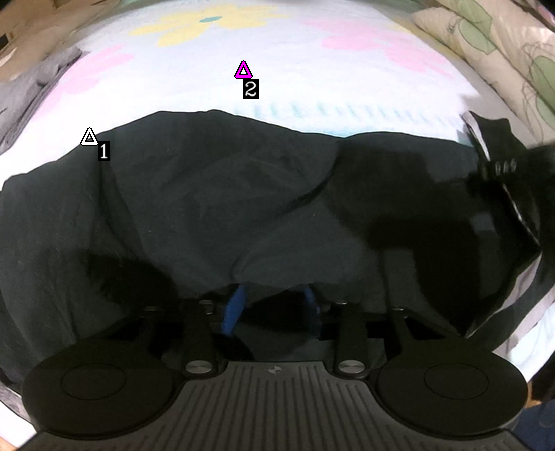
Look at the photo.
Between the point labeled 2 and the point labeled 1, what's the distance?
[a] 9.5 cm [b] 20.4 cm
b

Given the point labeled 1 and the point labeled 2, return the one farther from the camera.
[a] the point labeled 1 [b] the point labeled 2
b

